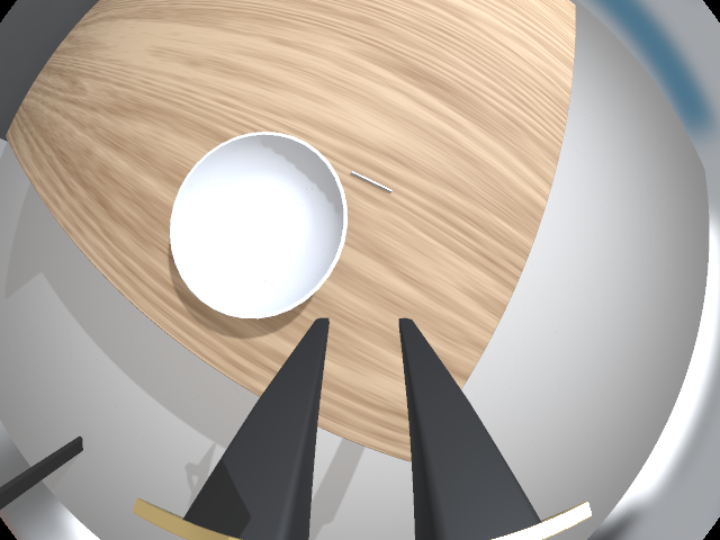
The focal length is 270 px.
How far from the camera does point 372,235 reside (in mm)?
246

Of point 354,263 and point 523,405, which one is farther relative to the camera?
point 523,405

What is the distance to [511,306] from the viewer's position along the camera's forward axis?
3.985 ft

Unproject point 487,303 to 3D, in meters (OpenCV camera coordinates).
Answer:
(0.129, 0.034, 0.253)

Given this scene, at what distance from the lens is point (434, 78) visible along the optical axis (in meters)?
0.253

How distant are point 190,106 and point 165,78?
87mm

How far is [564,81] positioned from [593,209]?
155.8 centimetres

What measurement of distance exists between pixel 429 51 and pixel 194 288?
372 millimetres

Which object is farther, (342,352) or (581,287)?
(581,287)

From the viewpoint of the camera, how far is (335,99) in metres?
0.245

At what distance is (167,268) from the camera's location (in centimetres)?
23.1

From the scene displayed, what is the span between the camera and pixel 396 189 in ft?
0.813

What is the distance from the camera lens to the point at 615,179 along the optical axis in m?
1.306

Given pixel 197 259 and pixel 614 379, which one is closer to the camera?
pixel 197 259

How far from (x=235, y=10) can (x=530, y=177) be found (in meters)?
0.468

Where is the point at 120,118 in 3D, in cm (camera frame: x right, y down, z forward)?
(-32.5, -20.5, 22.5)

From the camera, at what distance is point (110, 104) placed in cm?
22.3

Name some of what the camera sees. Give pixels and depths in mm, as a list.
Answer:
- bowl (258, 225): 235 mm
